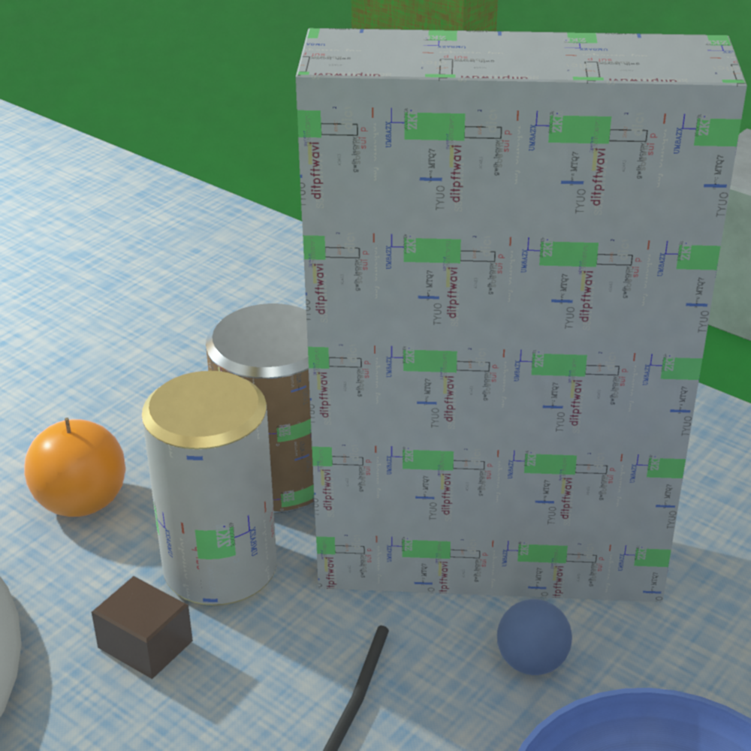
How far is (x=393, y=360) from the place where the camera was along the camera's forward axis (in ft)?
2.27

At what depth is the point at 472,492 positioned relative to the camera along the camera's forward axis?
0.74 m

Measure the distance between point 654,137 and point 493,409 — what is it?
0.17 m

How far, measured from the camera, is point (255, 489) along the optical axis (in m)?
0.74

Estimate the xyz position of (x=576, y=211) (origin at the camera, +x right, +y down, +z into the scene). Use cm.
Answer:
(9.3, -7.6, 63.6)

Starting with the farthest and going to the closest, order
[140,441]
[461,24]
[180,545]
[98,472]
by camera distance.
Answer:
[461,24]
[140,441]
[98,472]
[180,545]

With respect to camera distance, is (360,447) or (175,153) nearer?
(360,447)

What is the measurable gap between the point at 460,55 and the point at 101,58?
2.46m

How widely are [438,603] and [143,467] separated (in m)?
0.22

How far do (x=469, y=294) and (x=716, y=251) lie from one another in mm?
117

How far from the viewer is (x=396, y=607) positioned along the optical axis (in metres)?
0.78

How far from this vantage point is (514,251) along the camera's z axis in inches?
25.64

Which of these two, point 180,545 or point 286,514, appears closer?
point 180,545

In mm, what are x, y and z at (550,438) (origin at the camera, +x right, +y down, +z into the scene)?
(91, 33, 716)

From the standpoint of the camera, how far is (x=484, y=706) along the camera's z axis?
721 millimetres

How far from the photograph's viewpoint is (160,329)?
100.6 centimetres

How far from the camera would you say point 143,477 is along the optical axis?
87.2cm
